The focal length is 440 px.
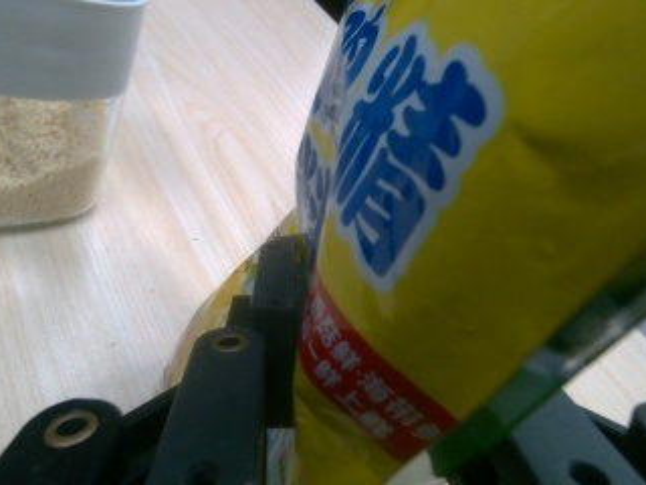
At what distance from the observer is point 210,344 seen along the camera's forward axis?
7.5 cm

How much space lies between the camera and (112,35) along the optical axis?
135mm

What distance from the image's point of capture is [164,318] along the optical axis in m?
0.185

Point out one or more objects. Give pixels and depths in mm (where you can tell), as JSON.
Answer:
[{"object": "pouch", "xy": [511, 203]}, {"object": "jar", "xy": [7, 112], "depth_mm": 138}]

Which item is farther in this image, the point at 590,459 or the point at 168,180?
the point at 168,180

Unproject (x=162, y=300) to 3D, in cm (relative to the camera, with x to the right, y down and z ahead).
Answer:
(-7.2, 2.6, 19.1)

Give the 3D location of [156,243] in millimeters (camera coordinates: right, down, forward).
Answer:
(-82, 0, 209)

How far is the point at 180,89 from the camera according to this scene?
31.2 cm

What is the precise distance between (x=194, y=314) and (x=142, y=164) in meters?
0.105

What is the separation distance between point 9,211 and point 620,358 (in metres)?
0.428

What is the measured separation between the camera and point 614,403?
1.049 feet

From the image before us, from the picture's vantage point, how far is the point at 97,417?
61 mm

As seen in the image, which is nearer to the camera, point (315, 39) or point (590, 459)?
point (590, 459)

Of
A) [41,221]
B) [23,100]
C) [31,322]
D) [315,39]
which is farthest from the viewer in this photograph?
[315,39]

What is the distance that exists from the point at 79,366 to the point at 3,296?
0.133 feet

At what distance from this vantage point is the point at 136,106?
0.274 metres

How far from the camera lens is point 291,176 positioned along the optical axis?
30.7cm
